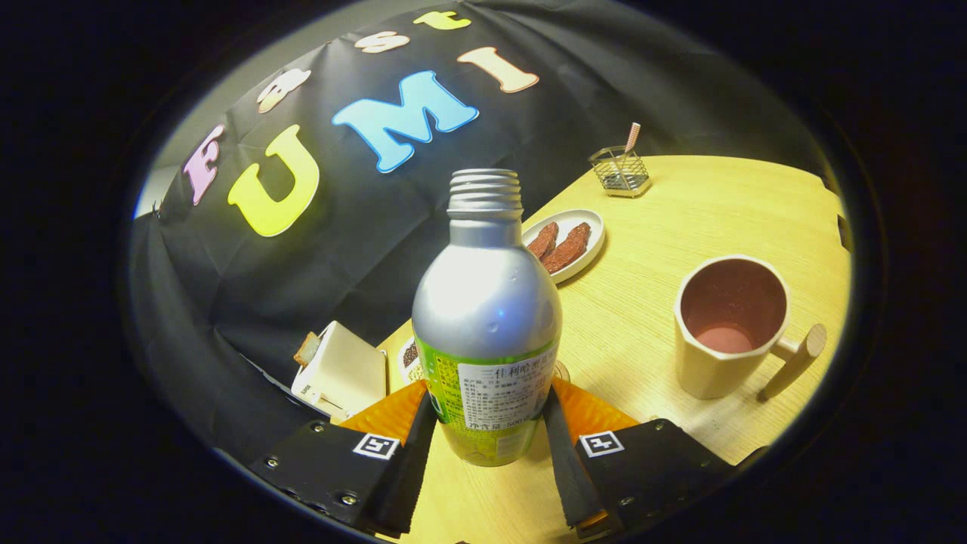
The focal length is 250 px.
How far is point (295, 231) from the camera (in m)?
0.485
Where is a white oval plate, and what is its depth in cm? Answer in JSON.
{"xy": [591, 246], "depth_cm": 34.9}
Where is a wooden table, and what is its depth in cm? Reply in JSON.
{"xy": [657, 249], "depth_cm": 29.5}
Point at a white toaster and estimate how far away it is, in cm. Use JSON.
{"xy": [341, 370], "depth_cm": 32.2}
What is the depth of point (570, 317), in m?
0.304
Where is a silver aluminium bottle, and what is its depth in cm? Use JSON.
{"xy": [486, 302], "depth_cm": 8.0}
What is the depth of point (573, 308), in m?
0.313
